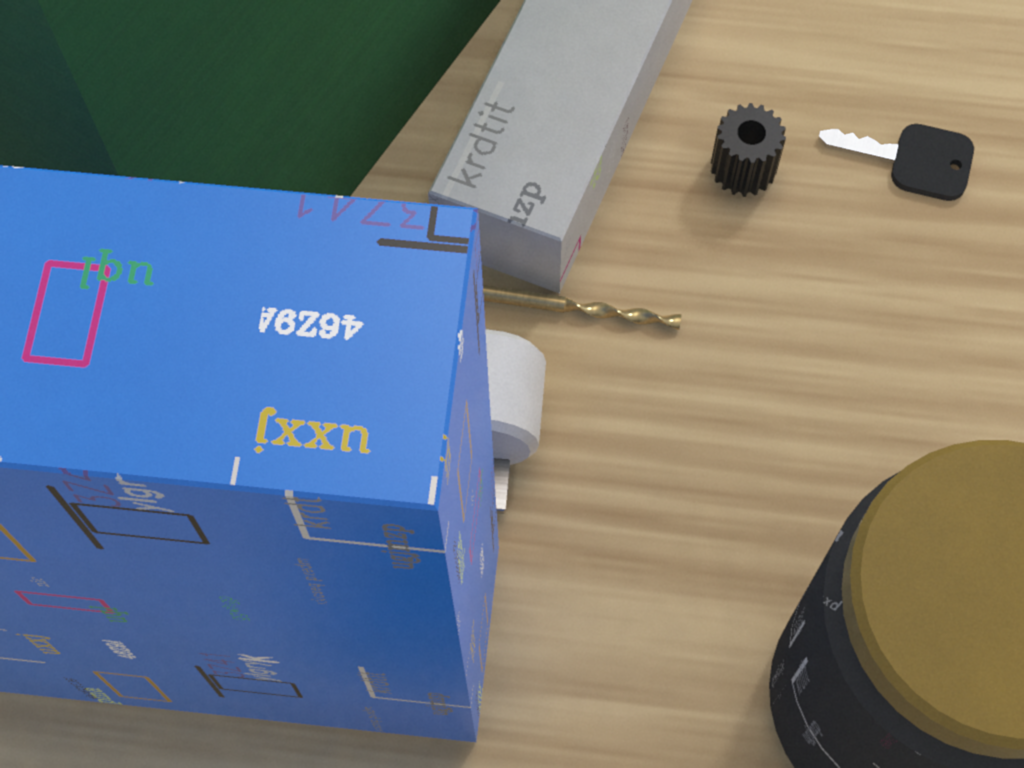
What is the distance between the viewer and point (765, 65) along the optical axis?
56.6cm

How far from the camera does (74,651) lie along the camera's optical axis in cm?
41.9

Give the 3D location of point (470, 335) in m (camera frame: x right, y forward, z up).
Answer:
(-0.008, 0.314, 0.009)

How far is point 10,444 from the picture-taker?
28.5 centimetres

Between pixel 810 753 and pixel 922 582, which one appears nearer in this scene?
pixel 922 582

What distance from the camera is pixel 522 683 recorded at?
48.3 centimetres

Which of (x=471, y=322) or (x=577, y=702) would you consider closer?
(x=471, y=322)

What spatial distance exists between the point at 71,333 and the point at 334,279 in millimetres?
48

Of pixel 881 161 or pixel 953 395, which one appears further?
pixel 881 161

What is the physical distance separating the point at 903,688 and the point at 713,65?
27.2cm

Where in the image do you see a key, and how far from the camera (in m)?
(916, 158), 0.547 m

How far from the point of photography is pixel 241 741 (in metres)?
0.48

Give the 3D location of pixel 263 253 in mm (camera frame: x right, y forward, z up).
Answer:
(-45, 299, 24)

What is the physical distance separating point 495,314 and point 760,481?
100 mm

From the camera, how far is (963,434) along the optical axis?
51.2 cm

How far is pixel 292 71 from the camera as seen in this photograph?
18.14 inches

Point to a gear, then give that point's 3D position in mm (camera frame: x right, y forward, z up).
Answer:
[747,149], at (76, 527, 75)

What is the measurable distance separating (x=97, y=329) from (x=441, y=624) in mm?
104

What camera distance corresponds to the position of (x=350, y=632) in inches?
14.50
